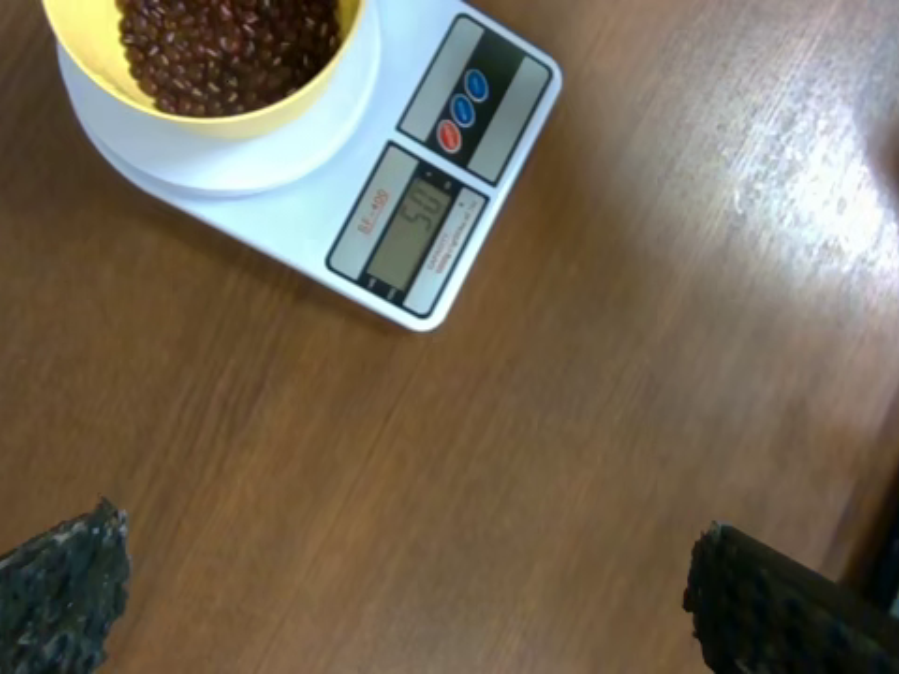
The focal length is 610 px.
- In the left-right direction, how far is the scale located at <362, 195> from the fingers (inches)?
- Left 1.0 inches
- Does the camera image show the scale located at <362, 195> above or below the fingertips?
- Above
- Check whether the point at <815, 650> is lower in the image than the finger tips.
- Yes
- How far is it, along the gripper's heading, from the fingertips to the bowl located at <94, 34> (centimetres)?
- 19.5 centimetres
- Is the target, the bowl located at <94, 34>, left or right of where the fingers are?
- Left
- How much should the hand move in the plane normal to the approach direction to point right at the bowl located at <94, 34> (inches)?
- Left 5.0 inches, then up 3.0 inches
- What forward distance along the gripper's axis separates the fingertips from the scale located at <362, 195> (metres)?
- 0.214 metres
